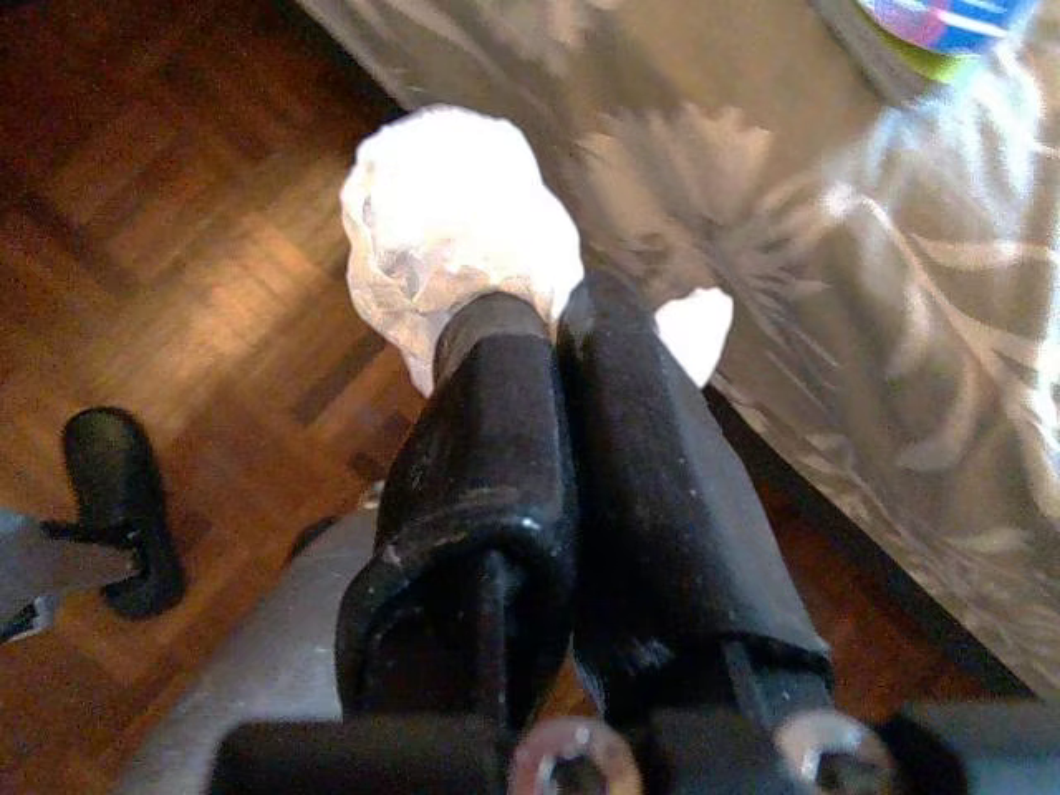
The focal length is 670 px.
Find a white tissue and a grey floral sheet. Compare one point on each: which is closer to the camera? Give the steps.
White tissue: pixel (454, 219), depth ≈ 9.3 cm
Grey floral sheet: pixel (716, 144), depth ≈ 29.5 cm
Compare the depths: 9.3 < 29.5
Answer: white tissue
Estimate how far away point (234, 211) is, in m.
0.64
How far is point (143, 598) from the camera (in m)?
0.63
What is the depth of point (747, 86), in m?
0.27
